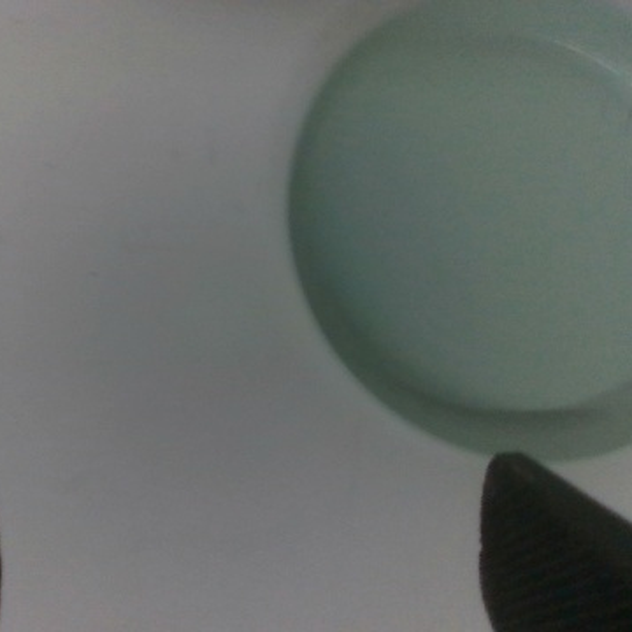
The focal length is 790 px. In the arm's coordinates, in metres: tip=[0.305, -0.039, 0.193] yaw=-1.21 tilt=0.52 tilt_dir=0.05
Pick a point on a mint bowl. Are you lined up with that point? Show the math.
Mint bowl: pixel (520, 222)
Going straight down, the gripper lands at: (151, 465)
Gap right in the picture ≈ 0.143 m
Gap up in the picture ≈ 0.087 m
Picture right, in the arm's axes = (cos(yaw), sin(yaw)) = (cos(-1.21), sin(-1.21)) = (0.353, -0.936)
Picture up, in the arm's axes = (-sin(yaw), cos(yaw)) = (0.936, 0.353)
Move = gap right × picture right + gap up × picture up = 0.143 × (0.353, -0.936) + 0.087 × (0.936, 0.353) = (0.132, -0.103) m
Goal = tip + move = (0.305, -0.039) + (0.132, -0.103) = (0.437, -0.142) m
Distance to move = √(0.132² + (-0.103)²) = 0.167 m
Lined up (within 0.02 m)? 0.167 ≥ 0.02, so no
